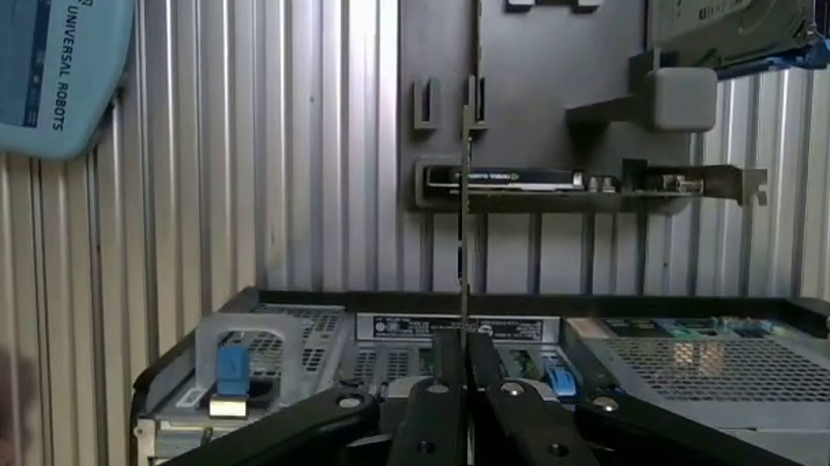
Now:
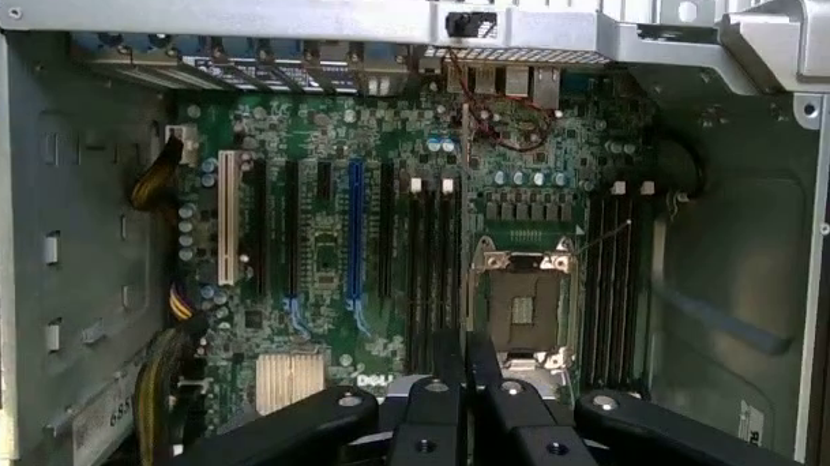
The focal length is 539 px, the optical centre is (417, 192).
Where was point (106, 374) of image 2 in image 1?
out of view
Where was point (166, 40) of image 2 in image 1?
hidden
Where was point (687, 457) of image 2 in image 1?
on the gripper
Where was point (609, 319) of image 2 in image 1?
out of view
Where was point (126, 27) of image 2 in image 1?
hidden
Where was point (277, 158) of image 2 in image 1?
hidden
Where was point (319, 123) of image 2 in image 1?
hidden
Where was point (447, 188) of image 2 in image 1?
hidden
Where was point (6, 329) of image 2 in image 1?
out of view
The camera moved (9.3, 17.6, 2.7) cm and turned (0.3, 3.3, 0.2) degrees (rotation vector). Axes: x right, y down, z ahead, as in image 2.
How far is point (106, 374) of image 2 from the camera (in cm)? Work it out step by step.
Match in image 1: out of view, so can't triangulate
Depth by eye: about 28.0 cm
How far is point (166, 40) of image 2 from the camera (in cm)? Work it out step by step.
Match in image 1: hidden, so can't triangulate
Depth by eye: about 22.9 cm
